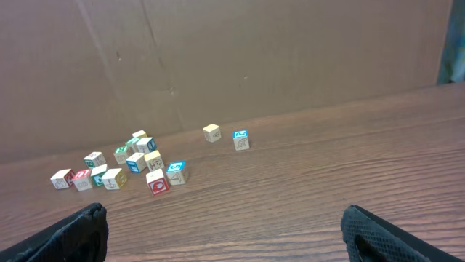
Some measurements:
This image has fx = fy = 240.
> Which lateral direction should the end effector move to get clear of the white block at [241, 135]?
left
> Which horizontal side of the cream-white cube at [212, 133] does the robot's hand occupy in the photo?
right
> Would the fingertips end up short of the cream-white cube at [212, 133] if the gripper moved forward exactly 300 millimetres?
yep
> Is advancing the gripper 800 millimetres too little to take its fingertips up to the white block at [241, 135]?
nope
